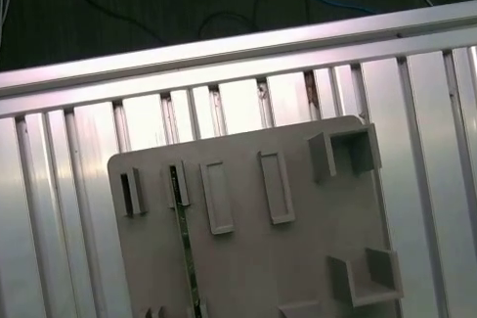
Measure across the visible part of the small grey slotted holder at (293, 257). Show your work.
Physical size ≈ 21.0 cm
Opposite edges: (130, 291), (388, 248)
Size in pixels = sqrt((388 - 130)^2 + (291 - 248)^2) = 262 px
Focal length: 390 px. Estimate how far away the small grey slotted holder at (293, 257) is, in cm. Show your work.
Depth = focal length * physical size / size in pixels = 390 * 21.0 / 262 = 31.3 cm
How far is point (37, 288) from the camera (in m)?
0.31
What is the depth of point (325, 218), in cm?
30.5
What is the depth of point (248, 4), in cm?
113.5
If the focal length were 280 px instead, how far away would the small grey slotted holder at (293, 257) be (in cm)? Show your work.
Depth = focal length * physical size / size in pixels = 280 * 21.0 / 262 = 22.4 cm
